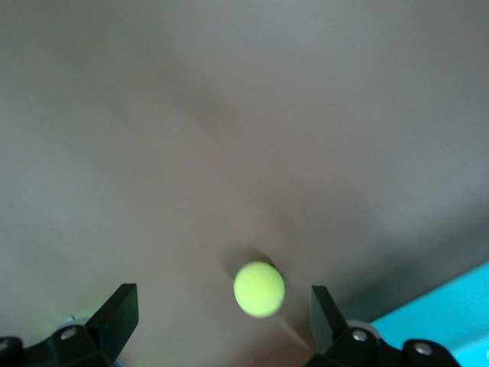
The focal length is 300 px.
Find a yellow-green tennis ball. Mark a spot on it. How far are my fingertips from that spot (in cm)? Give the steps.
Where the fingertips would meet: at (226, 292), depth ~ 16.4 cm
Yellow-green tennis ball: at (258, 283), depth ~ 37.4 cm
Forward = object depth - fingertip depth = 37.4 - 16.4 = 21.0 cm
Right of the fingertips ~ 2.6 cm
Down from the fingertips ~ 6.5 cm
Total distance = sqrt(forward**2 + right**2 + down**2) = sqrt(21.0**2 + 2.6**2 + 6.5**2) = 22.1 cm
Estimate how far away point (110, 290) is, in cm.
48.2
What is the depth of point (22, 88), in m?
0.41
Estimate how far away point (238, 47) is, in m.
0.34
